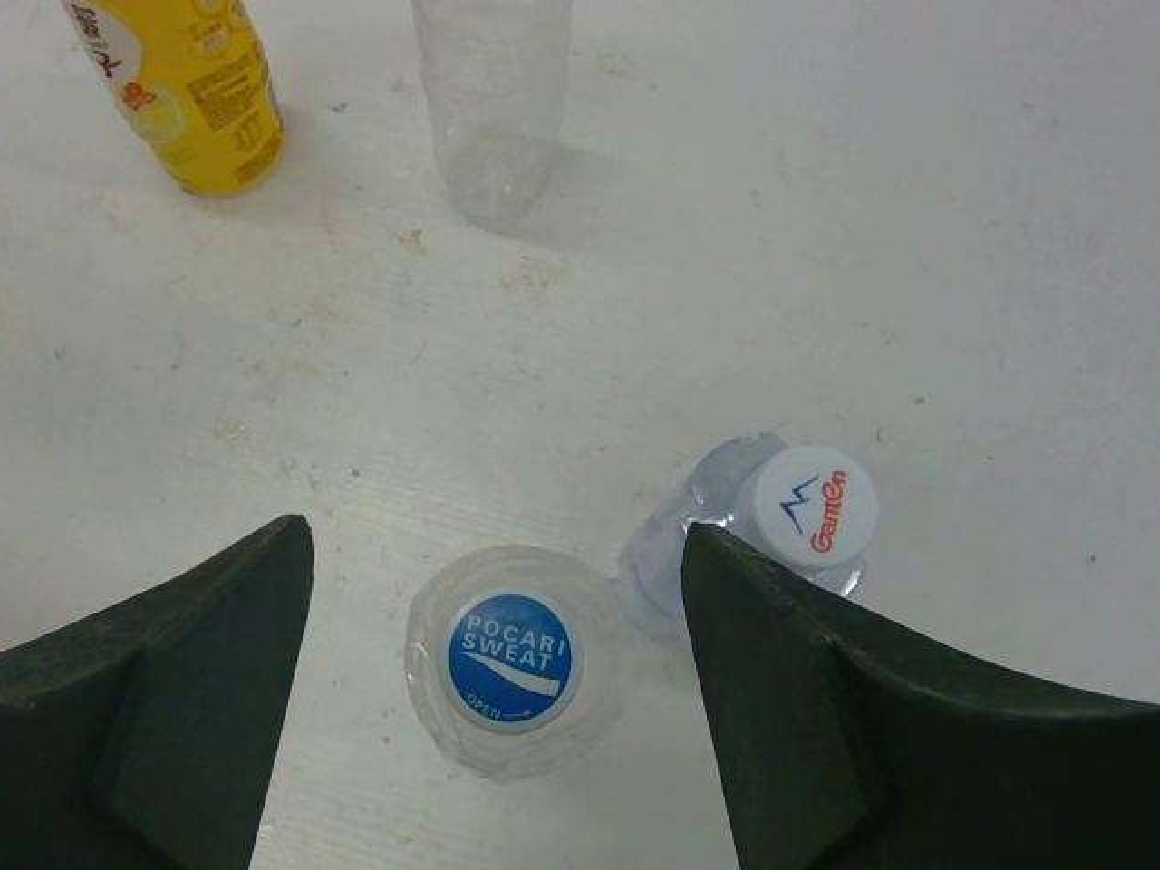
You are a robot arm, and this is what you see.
Operator: For a loop over y counting up from 0 in top-left-origin pixel coordinates, which is reached first, the yellow-orange bottle at [178, 55] or the bluish label at [508, 647]?
Robot: the yellow-orange bottle
Operator: Scanning the image column by column from left to right, which do you reach first, the bluish label at [508, 647] or the yellow-orange bottle at [178, 55]?
Robot: the yellow-orange bottle
Operator: Wedging a spacer between the yellow-orange bottle at [178, 55] and the bluish label at [508, 647], should it be placed just right or left of the yellow-orange bottle at [178, 55] in the image?
Robot: right
